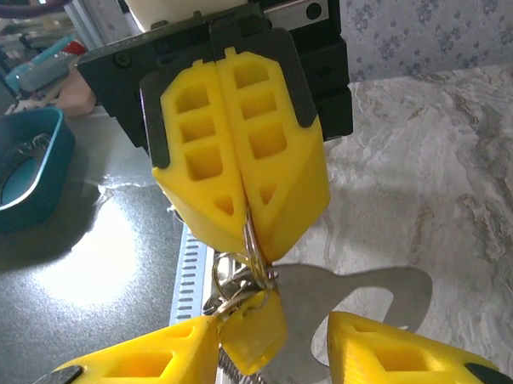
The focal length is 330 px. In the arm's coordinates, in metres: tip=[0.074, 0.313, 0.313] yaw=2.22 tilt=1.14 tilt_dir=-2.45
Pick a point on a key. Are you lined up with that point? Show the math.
Key: pixel (253, 333)
Spot straight below the gripper: (274, 335)
Offset right in the image ~ -0.006 m
Offset up in the image ~ 0.001 m
Image right, in the arm's axes = (cos(yaw), sin(yaw)) = (cos(2.22), sin(2.22)) = (-0.605, 0.797)
Image up, in the arm's axes = (-sin(yaw), cos(yaw)) = (-0.797, -0.605)
Move = offset right * image right + offset up * image up = -0.006 * (-0.605, 0.797) + 0.001 * (-0.797, -0.605) = (0.003, -0.005) m
New position = tip + move = (0.074, 0.313) + (0.003, -0.005) = (0.077, 0.308) m
Distance to move = sqrt(0.003**2 + (-0.005)**2) = 0.006 m
Lined up (within 0.02 m)? 0.006 < 0.02, so yes
